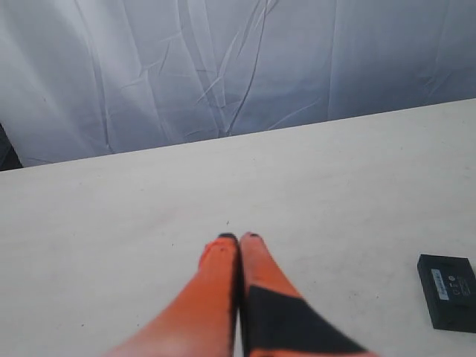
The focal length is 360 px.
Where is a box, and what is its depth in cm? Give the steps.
Pixel: (451, 291)
Opposite edges: (446, 256), (446, 329)
Size in pixels = 329 - 256 = 73 px
Real size ≈ 8.4 cm
Distance = focal length · real size / size in pixels = 360 · 8.4 / 73 = 41.4 cm
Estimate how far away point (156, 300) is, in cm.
43.2
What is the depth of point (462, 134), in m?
0.676
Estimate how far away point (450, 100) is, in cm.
89.8
